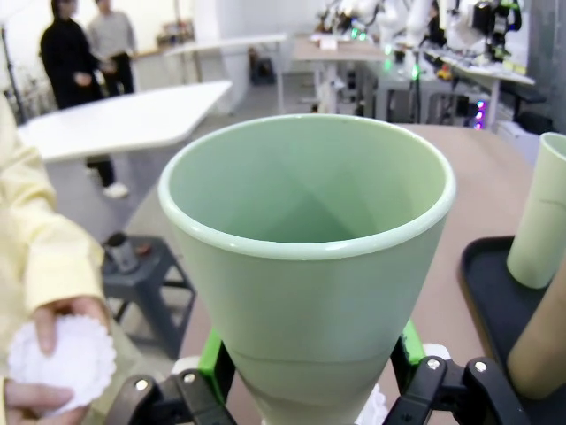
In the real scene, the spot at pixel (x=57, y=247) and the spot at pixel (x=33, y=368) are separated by 135 millimetres, point to point.
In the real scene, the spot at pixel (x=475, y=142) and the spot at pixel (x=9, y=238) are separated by 827 millimetres, point to point.
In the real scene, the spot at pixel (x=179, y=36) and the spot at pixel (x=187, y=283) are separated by 3188 millimetres, point to point.
